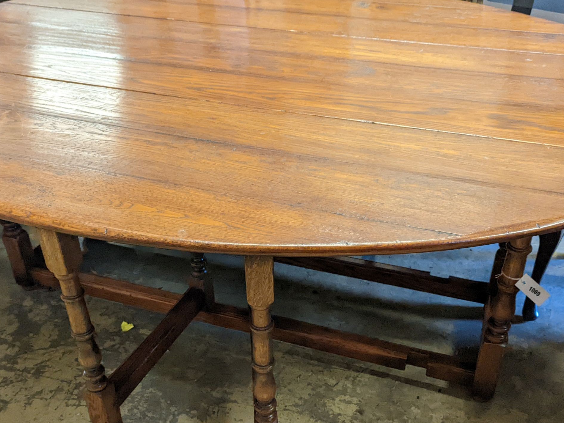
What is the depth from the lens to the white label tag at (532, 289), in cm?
114.6
